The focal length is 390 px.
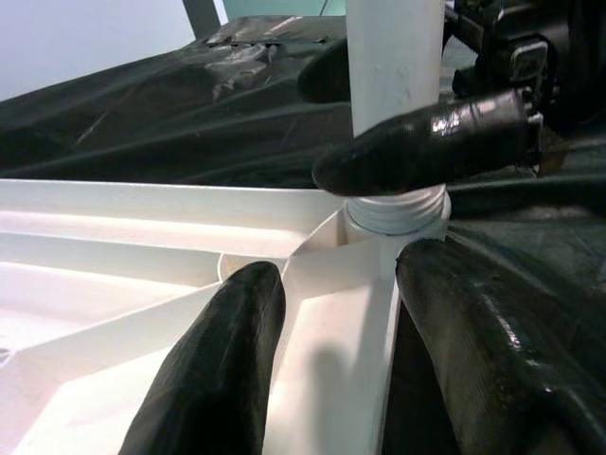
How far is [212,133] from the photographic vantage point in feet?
1.06

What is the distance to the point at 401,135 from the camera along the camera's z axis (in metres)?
0.12

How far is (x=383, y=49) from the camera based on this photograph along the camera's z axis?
128mm

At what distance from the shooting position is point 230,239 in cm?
22.7

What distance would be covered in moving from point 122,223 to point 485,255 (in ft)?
0.72

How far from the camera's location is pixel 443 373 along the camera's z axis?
0.07m

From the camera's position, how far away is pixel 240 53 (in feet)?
1.54

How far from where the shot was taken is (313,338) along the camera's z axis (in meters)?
0.17

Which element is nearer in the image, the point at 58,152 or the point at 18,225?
the point at 18,225

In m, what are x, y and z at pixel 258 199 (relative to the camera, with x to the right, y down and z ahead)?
(-0.025, -0.017, 0.218)

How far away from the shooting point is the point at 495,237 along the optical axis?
8.33 inches

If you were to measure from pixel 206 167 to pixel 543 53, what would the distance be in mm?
227

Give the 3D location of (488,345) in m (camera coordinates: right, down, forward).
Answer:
(0.029, 0.018, 0.061)

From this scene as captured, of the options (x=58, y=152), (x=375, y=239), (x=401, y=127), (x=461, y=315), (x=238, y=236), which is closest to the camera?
(x=461, y=315)

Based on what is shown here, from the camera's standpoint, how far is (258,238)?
0.735 ft

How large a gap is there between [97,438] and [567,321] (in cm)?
20.4

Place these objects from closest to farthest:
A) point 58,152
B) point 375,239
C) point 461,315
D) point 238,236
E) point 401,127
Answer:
point 461,315, point 401,127, point 375,239, point 238,236, point 58,152

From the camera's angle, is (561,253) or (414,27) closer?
(414,27)

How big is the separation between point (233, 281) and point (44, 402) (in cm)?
14.4

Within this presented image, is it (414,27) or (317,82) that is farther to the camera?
(317,82)

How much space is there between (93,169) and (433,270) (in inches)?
12.44

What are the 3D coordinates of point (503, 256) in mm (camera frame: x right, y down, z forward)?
(104, 14, 202)
